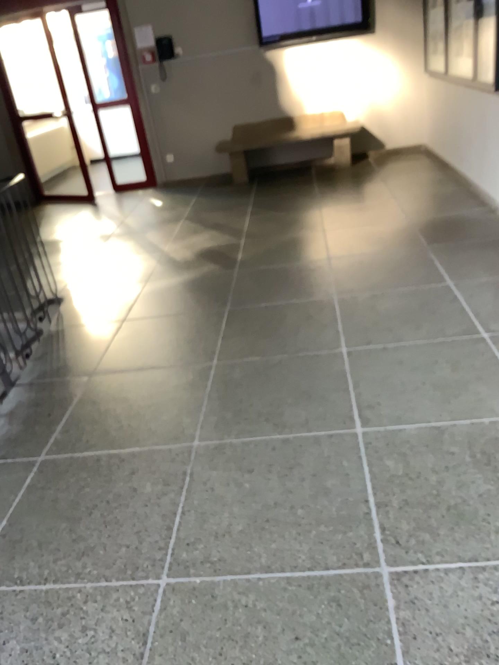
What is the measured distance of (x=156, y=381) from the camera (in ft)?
9.48

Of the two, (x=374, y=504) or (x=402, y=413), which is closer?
(x=374, y=504)

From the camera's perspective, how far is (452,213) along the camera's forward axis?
4488mm

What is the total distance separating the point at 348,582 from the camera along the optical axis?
5.47 feet

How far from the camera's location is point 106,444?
2473 millimetres

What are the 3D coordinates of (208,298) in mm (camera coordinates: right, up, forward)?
(-286, 214, 3766)

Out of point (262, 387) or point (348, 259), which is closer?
point (262, 387)

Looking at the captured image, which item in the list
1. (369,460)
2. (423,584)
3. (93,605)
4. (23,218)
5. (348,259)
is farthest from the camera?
(348,259)

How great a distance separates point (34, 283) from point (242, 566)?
2.47 metres

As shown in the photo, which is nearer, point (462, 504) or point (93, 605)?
point (93, 605)

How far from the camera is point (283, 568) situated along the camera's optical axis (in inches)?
68.6

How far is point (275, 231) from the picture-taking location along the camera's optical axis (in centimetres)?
480

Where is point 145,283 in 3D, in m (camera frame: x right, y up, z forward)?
(-0.79, 0.36, 4.20)

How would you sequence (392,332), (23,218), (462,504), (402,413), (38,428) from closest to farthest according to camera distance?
(462,504), (402,413), (38,428), (392,332), (23,218)

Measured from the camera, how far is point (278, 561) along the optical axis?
177 centimetres

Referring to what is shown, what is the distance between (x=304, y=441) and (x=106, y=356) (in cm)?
145

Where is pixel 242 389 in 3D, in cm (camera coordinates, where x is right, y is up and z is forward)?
(-4, -28, 269)

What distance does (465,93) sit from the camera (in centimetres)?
478

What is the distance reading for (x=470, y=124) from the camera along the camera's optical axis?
4715mm

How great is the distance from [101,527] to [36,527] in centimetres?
26

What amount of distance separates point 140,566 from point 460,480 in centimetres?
113

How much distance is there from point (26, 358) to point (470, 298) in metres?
2.61

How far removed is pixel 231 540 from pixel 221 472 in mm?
350
